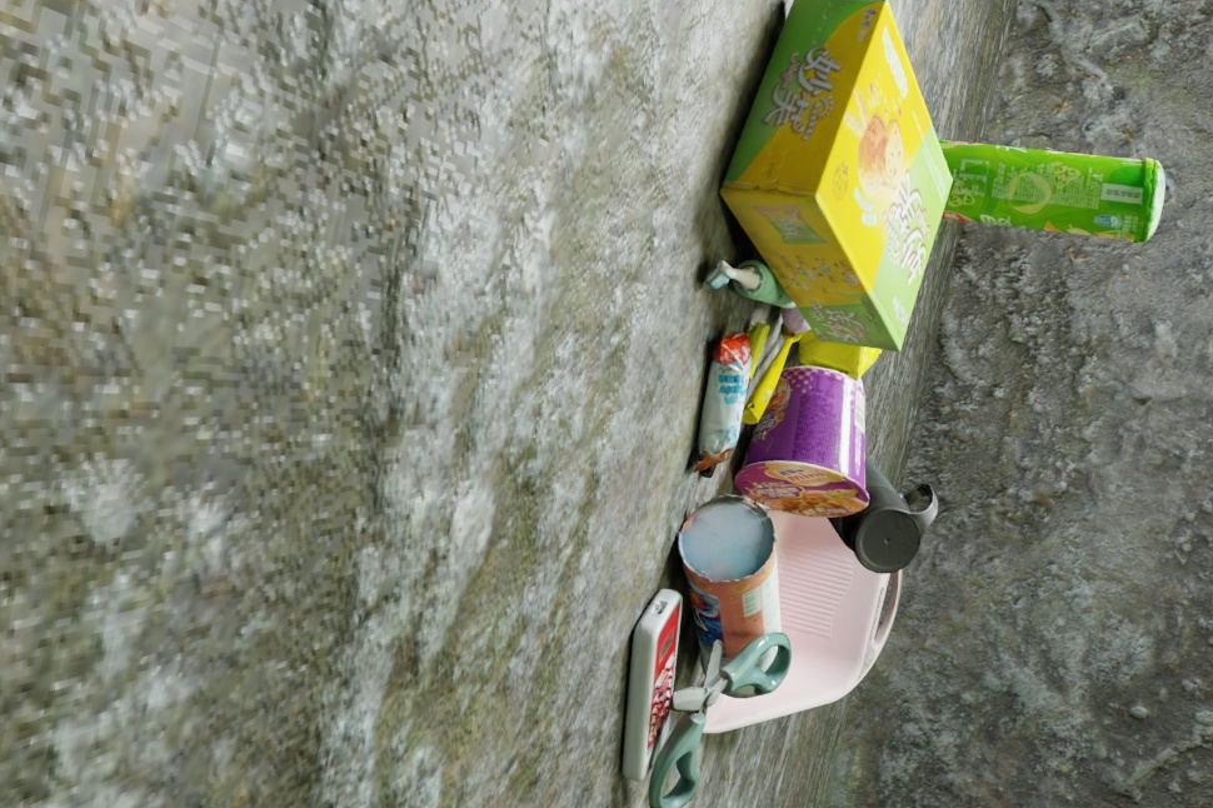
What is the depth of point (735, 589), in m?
0.840
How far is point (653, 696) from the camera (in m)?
0.774
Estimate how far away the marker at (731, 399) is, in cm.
83.9
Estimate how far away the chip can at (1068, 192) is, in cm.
98.3
